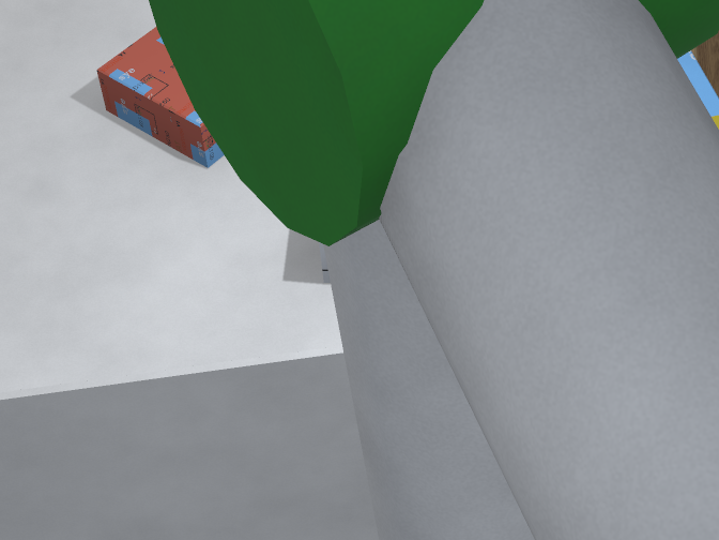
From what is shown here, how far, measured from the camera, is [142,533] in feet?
2.466

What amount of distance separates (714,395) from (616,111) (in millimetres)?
46

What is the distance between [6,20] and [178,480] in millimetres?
276

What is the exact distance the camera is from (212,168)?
0.758 meters

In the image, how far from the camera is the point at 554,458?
0.748 feet

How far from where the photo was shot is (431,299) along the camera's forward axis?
249 mm

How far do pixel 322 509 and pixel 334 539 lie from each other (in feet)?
0.087

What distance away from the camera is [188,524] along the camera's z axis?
751 mm

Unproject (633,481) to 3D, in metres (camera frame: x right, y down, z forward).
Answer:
(0.038, 0.029, 0.220)

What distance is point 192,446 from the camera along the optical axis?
0.709 meters

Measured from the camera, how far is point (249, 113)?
0.901ft

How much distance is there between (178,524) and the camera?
0.750 meters

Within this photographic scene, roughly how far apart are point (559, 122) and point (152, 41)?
0.570 metres

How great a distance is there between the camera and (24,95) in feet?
2.636

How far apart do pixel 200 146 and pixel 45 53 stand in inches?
5.02

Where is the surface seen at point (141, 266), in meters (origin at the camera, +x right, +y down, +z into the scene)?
(-0.097, -0.002, 0.718)

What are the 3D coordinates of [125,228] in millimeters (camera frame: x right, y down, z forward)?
(-107, -19, 735)

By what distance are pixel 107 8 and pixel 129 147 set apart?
112 millimetres
